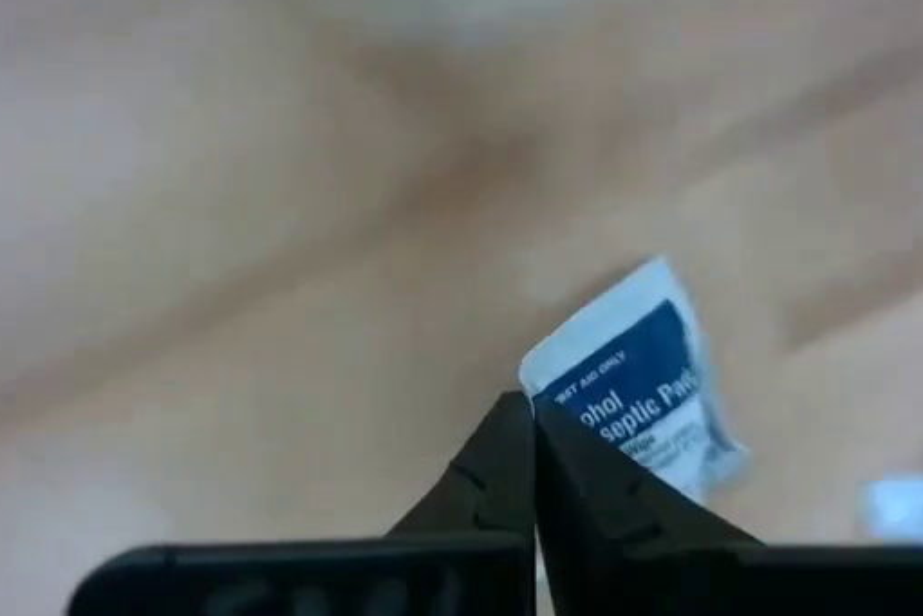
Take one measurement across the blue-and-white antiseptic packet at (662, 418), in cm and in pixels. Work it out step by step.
Actual span ≈ 4.8 cm
Edges: (583, 310), (711, 485)
Span in the image = √((711 − 583)² + (485 − 310)²) = 217 px
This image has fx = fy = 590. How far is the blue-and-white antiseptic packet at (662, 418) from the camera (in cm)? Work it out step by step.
Depth = focal length × actual span ÷ span in the image = 590 × 4.8 ÷ 217 = 13.1 cm
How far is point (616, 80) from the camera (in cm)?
12.0
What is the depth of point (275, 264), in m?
0.12
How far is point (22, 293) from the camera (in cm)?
11.4
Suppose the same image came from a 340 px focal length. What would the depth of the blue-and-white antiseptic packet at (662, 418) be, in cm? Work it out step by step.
Depth = focal length × actual span ÷ span in the image = 340 × 4.8 ÷ 217 = 7.5 cm
